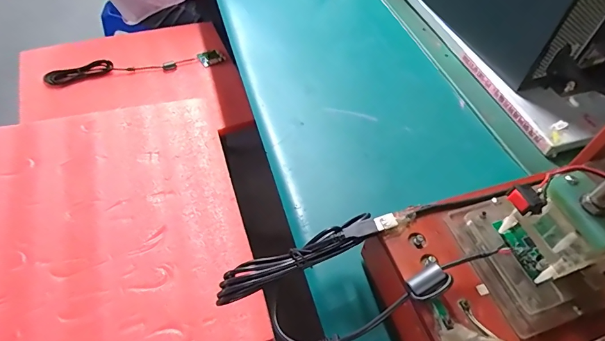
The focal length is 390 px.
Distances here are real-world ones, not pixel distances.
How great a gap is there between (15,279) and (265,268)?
36.9cm

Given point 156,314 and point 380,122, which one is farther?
point 380,122

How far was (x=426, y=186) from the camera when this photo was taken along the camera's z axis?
1.614 ft

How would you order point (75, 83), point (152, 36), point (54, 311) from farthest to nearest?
point (152, 36)
point (75, 83)
point (54, 311)

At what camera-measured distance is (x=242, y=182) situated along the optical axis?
1362mm

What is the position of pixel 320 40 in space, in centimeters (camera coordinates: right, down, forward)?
(3.1, -22.3, 66.2)

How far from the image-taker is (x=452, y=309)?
1.004 ft

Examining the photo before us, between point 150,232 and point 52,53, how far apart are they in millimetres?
702

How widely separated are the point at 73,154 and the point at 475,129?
605 mm

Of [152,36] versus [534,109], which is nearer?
[534,109]

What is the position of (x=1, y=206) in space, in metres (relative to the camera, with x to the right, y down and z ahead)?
(-0.425, 0.050, 0.546)

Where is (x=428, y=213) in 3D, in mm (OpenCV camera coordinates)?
(117, 40, 359)

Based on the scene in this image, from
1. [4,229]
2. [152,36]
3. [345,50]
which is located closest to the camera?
[4,229]

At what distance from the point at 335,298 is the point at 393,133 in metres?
0.252

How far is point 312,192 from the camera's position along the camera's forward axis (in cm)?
46.2

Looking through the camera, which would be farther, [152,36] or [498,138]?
[152,36]

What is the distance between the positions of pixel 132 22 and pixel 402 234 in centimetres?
112.9

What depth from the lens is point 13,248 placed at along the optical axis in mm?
509

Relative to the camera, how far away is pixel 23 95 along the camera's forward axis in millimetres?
886

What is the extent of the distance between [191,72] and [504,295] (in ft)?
2.946

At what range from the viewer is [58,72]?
908 mm

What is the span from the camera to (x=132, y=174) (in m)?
0.599

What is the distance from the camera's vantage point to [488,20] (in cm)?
56.6
